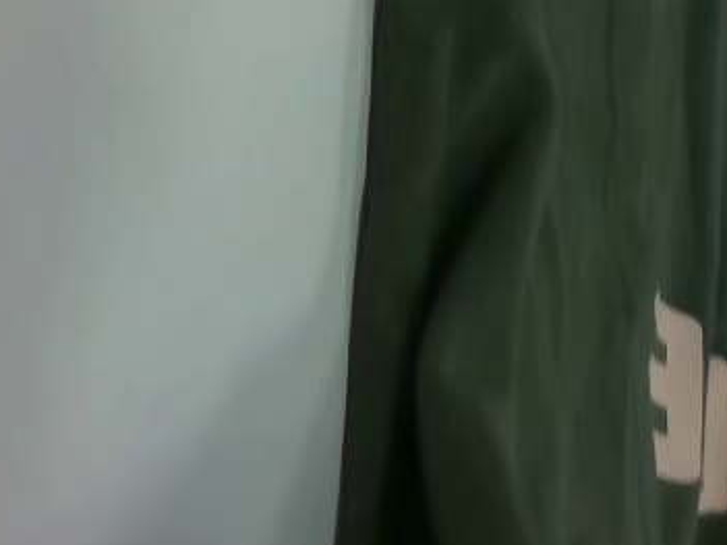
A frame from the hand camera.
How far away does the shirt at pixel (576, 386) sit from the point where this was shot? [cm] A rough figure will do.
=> 31cm, roughly.
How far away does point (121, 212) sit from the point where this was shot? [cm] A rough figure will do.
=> 17cm, roughly.
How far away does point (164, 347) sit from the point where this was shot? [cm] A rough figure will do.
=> 17cm, roughly.
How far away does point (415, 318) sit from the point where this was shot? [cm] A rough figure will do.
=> 23cm, roughly.
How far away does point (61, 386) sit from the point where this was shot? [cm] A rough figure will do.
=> 16cm, roughly.
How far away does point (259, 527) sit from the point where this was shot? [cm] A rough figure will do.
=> 19cm, roughly.
